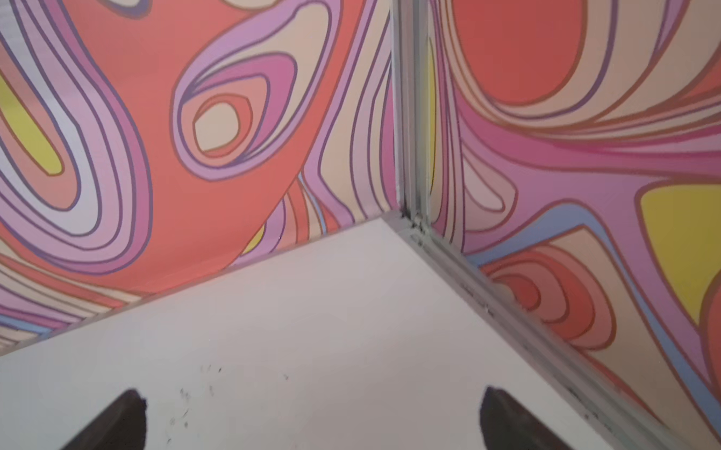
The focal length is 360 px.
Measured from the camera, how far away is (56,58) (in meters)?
0.327

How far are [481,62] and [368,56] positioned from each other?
146mm

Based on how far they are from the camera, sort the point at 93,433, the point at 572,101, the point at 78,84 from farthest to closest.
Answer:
the point at 78,84 > the point at 572,101 > the point at 93,433

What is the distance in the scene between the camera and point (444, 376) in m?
0.344

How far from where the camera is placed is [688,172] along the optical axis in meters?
0.266

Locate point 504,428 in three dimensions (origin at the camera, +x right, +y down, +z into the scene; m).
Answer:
(0.032, 0.044, 0.092)

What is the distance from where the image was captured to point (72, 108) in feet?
1.154

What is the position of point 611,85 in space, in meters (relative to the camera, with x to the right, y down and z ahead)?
(0.178, -0.096, 0.287)

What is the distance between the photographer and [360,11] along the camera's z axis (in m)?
0.437

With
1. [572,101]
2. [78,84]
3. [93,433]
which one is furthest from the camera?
[78,84]

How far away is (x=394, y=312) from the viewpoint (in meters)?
0.403

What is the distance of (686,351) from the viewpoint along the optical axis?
309mm

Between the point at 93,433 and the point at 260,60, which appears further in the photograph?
the point at 260,60

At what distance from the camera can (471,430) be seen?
1.008 ft

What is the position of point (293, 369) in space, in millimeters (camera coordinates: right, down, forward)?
(-69, 132, 356)

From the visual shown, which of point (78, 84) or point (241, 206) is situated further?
point (241, 206)

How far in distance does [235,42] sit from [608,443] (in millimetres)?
481

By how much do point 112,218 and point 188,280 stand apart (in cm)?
13.1

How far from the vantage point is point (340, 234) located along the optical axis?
52.1cm

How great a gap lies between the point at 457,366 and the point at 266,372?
0.179 m

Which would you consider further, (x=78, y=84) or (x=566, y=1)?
(x=78, y=84)

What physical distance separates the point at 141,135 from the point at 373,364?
13.85 inches

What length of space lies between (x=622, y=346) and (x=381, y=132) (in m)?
0.341
